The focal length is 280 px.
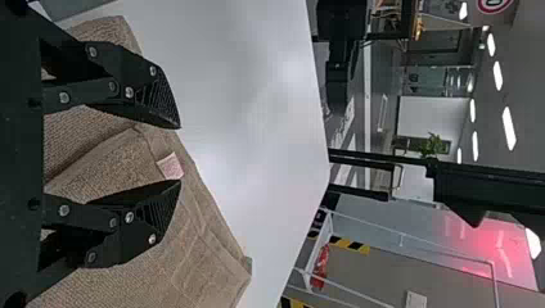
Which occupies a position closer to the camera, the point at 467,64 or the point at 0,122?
the point at 0,122

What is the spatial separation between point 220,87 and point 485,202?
1.926 meters

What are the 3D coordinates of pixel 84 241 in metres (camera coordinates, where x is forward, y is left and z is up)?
(0.122, 0.085, -0.039)

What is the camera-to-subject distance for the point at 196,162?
34.2 cm

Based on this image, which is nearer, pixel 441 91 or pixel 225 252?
pixel 225 252

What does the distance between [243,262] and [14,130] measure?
15.01 inches

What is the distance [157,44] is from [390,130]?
228.02 inches

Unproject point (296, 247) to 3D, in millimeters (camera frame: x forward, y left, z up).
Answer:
(661, -46, -224)

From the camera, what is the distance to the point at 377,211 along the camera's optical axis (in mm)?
2600

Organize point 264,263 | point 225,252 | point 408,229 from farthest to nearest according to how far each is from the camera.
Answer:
1. point 408,229
2. point 264,263
3. point 225,252

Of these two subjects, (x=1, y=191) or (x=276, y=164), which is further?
(x=276, y=164)

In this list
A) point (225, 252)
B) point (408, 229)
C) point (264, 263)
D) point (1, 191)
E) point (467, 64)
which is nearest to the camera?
point (1, 191)

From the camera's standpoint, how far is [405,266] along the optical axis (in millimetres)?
2112

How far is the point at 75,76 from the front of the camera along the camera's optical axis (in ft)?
0.427

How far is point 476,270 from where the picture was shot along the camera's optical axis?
2.000m

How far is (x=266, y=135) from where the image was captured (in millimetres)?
487

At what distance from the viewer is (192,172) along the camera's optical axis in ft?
1.074

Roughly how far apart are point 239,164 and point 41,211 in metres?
0.324

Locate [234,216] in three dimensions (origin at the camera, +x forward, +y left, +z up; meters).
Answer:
(0.429, 0.065, -0.098)

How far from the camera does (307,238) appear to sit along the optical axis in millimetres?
2457

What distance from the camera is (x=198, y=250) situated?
1.134 ft

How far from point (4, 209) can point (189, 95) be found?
0.798ft

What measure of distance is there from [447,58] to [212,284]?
5753 mm
